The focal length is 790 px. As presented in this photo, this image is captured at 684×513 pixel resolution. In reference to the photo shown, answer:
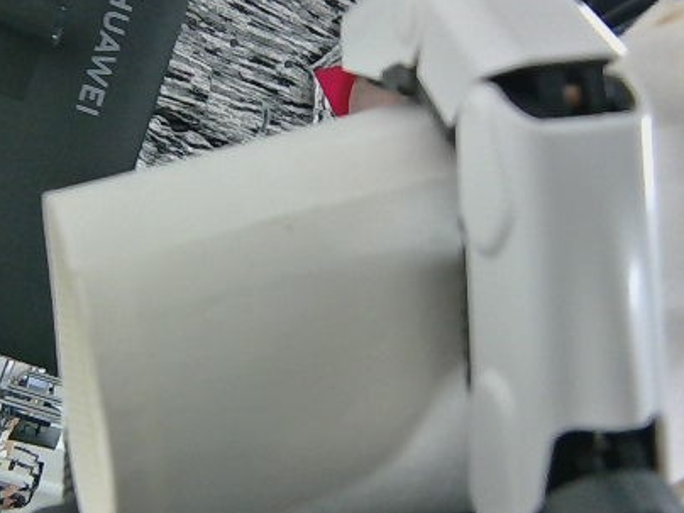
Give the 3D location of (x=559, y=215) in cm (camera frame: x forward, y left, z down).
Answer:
(8.1, -2.2, -0.4)

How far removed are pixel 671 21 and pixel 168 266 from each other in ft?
0.255

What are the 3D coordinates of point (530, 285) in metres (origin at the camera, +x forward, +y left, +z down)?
(0.083, -0.019, 0.003)

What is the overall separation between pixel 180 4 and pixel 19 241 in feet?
0.769

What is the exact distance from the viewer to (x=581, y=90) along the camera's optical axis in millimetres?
84

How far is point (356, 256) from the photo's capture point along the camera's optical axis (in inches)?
3.80

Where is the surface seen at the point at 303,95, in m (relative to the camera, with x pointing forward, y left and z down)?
(1.331, 0.065, -0.273)

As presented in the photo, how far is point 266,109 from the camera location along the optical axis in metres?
1.300

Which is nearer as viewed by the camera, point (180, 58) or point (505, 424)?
point (505, 424)

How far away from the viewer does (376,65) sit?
11.3cm

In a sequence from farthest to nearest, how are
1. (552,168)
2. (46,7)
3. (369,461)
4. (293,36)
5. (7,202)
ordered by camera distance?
(293,36) → (7,202) → (46,7) → (369,461) → (552,168)

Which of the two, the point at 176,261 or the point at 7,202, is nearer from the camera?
the point at 176,261

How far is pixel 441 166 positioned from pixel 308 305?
0.024 metres

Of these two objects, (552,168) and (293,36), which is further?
(293,36)

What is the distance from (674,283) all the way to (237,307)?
2.33 inches

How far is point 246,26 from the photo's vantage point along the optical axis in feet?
4.218

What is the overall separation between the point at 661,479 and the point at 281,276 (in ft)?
0.150

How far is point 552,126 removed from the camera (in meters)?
0.081

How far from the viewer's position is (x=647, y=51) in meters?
0.112

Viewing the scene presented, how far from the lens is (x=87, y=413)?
98 millimetres

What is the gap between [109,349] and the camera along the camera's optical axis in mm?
91

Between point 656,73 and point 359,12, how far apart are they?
0.043m

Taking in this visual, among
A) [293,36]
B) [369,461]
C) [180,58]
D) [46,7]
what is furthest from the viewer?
[293,36]
